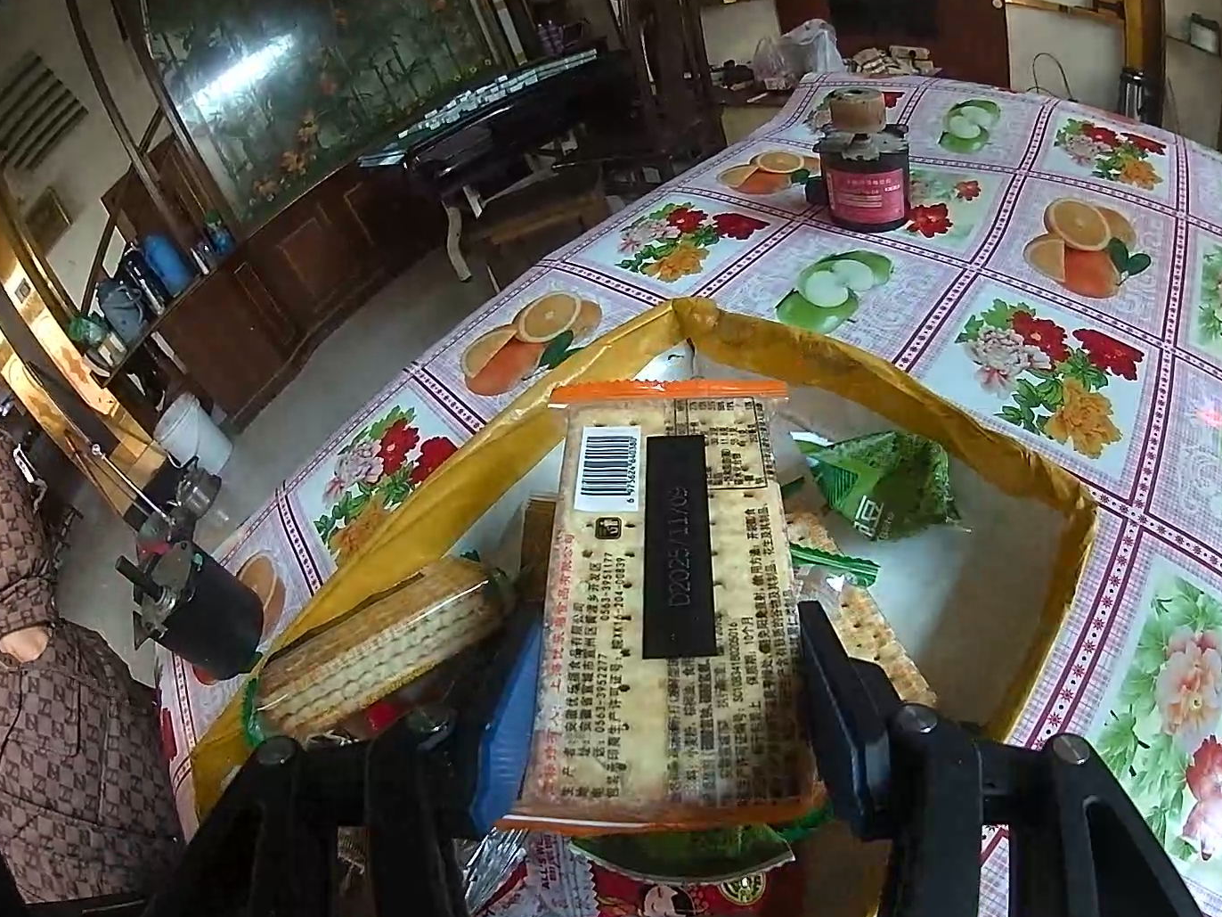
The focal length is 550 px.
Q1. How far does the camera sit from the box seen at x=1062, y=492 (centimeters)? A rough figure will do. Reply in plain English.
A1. The camera sees the box seen at x=1062, y=492 at a depth of 13 cm.

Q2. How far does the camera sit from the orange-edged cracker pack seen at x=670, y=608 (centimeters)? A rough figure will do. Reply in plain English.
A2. The camera sees the orange-edged cracker pack seen at x=670, y=608 at a depth of 11 cm.

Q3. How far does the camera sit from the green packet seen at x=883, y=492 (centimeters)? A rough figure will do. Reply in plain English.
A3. The camera sees the green packet seen at x=883, y=492 at a depth of 17 cm.

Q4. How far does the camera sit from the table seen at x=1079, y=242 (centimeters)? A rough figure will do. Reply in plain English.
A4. The camera sees the table seen at x=1079, y=242 at a depth of 24 cm.

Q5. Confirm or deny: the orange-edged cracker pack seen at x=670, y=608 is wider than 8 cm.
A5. no

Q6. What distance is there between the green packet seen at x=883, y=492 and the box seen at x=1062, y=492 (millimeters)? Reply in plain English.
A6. Taking depth into account, the green packet seen at x=883, y=492 and the box seen at x=1062, y=492 are 59 mm apart.

